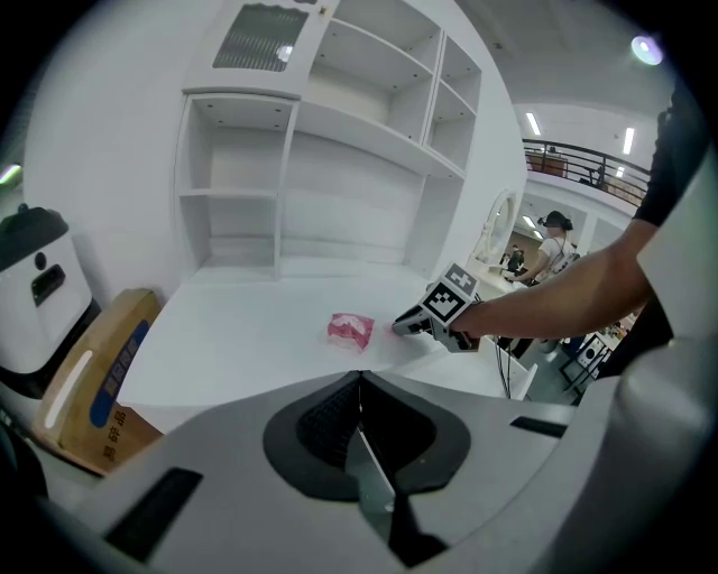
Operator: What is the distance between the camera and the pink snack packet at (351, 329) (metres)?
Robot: 0.33 m
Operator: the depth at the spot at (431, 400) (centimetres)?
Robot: 6 cm
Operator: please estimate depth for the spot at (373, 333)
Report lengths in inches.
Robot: 15 in
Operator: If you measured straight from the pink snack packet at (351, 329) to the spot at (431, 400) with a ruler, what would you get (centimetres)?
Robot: 27 cm
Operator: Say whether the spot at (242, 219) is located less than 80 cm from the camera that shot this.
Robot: yes
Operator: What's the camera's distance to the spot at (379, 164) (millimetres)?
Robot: 665 mm
